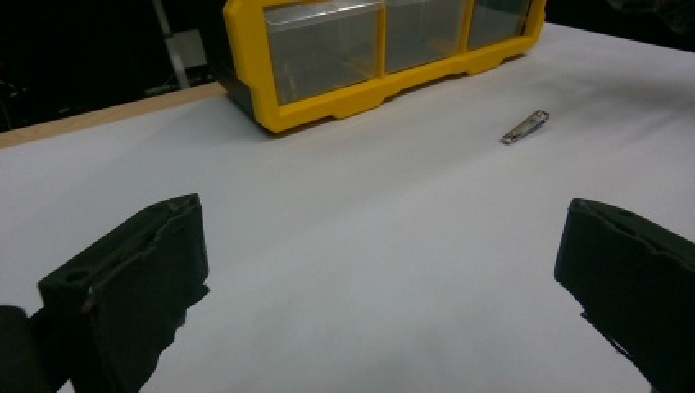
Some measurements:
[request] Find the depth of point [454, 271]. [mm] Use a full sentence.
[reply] Measured from the camera, point [454, 271] is 204 mm away.
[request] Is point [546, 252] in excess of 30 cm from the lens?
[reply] no
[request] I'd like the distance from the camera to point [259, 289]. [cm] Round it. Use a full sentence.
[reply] Seen from the camera, point [259, 289] lies at a depth of 20 cm.
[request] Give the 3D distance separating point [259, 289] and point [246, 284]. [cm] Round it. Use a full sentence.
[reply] Point [259, 289] and point [246, 284] sit about 1 cm from each other.
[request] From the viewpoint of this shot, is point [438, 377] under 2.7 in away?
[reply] no
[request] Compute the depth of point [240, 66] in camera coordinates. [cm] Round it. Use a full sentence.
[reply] From the lens, point [240, 66] is about 28 cm away.
